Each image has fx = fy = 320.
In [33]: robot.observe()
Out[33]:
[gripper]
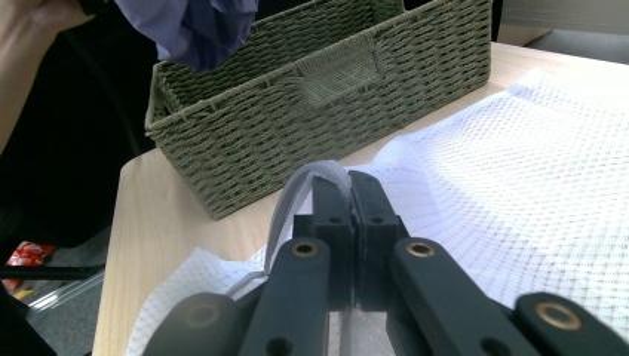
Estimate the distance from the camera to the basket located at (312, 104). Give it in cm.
It's 33.0 cm away.
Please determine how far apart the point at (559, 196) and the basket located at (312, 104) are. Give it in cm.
~22.8 cm
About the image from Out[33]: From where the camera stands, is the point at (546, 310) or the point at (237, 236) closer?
The point at (546, 310) is the nearer one.
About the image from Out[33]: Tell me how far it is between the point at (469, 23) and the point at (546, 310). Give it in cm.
approx 37.7 cm
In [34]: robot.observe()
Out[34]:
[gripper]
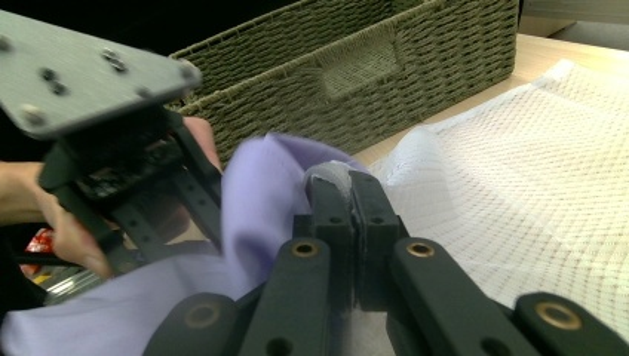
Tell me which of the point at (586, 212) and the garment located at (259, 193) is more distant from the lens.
I'd go with the point at (586, 212).
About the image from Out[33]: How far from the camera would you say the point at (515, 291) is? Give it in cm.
About 20.6 cm from the camera.
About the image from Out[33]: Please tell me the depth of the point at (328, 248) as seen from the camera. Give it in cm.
Roughly 7.1 cm from the viewpoint.
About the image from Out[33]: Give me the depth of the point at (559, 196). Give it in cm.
About 24.8 cm.
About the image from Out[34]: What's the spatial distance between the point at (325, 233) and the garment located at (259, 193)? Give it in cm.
Straight line: 3.1 cm.
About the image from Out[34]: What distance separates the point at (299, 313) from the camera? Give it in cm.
Depth: 5.2 cm.
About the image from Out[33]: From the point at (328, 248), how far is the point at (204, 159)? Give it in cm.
It's about 27.1 cm.
